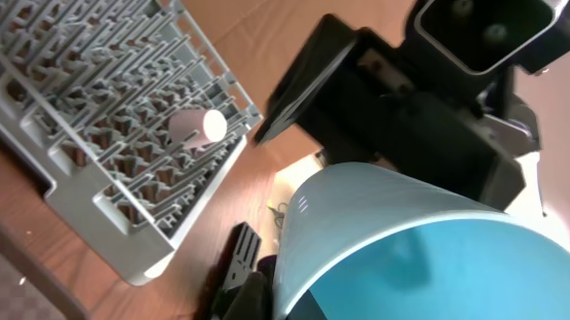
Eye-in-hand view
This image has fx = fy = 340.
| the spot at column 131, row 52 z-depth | 523 mm |
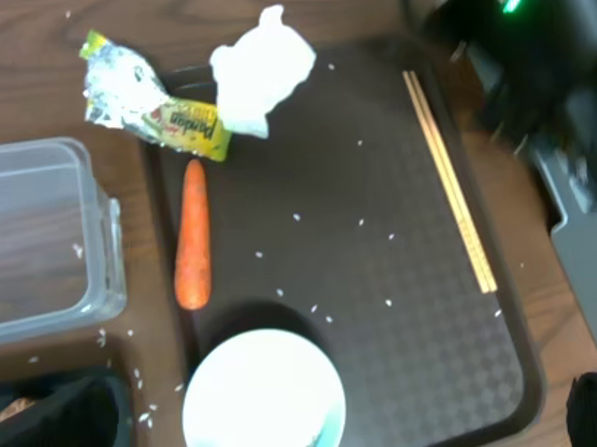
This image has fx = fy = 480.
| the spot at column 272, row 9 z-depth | 460 mm |
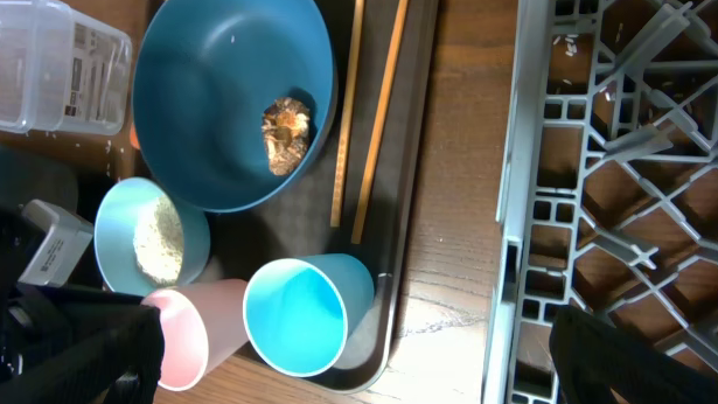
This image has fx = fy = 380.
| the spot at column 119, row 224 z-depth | 380 mm |
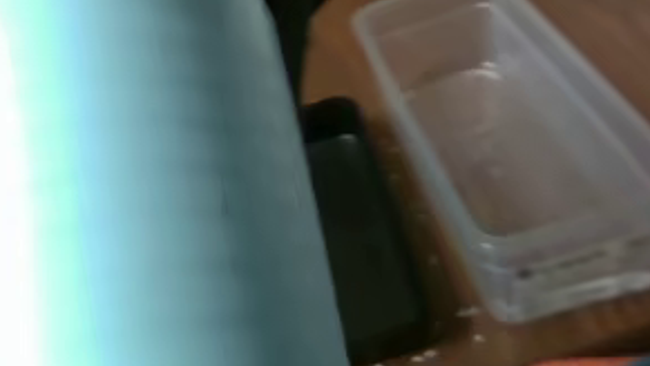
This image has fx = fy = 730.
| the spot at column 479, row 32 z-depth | 706 mm |
